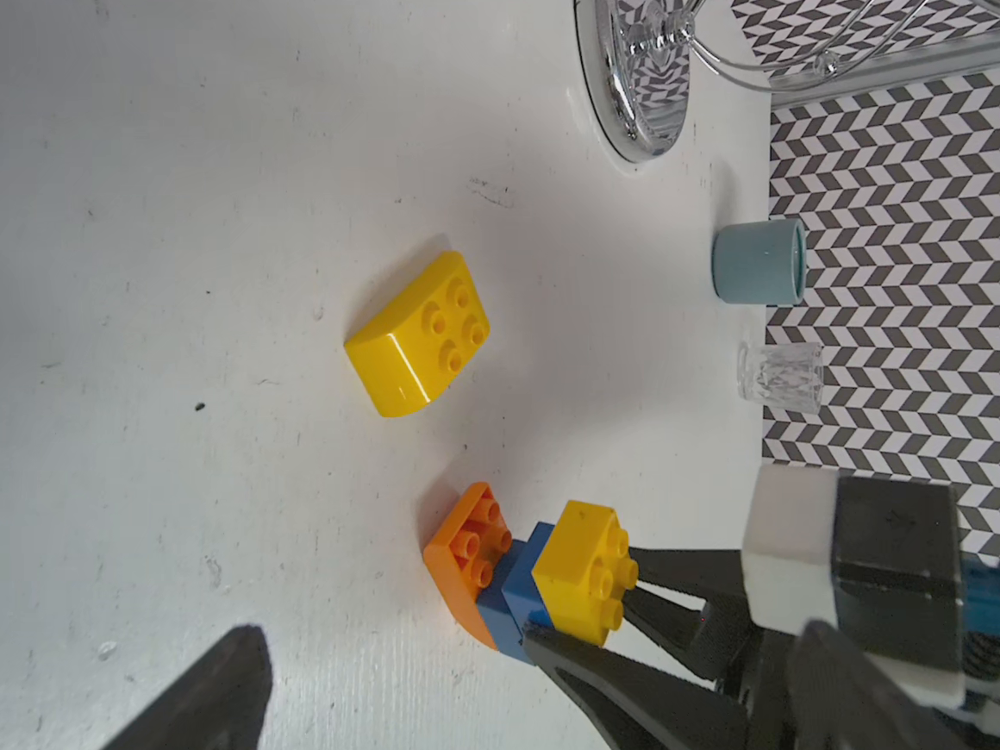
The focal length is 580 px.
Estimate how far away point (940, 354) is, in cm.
68.5
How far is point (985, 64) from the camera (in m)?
0.677
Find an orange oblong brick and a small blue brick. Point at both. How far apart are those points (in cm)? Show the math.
Orange oblong brick: at (471, 541), depth ≈ 24.3 cm
Small blue brick: at (522, 596), depth ≈ 23.0 cm
Difference in the image plane ≈ 2.6 cm
Depth difference = 24.3 − 23.0 = 1.3 cm
Distance = √(difference in the image plane² + depth difference²) = √(2.6² + 1.3²) = 2.9 cm
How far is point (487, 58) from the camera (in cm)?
28.7
